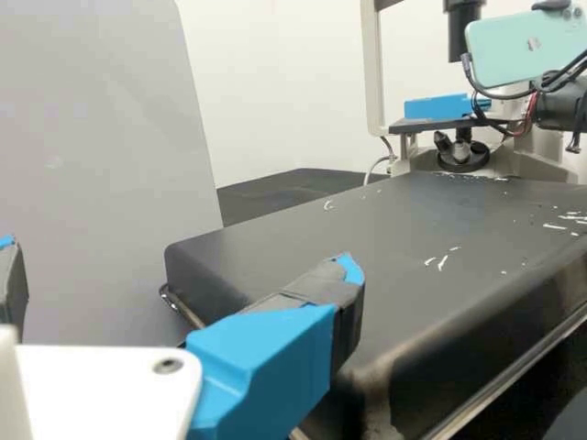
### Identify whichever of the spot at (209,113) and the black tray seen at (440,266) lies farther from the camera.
The spot at (209,113) is farther.

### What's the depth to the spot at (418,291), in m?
Its depth is about 0.22 meters.

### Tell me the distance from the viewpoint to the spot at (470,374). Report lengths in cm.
About 19 centimeters.

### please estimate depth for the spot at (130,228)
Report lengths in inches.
Depth: 14 inches.

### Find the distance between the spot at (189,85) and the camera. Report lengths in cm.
Roughly 37 centimeters.

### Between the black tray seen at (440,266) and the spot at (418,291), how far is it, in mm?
Straight line: 35 millimeters.

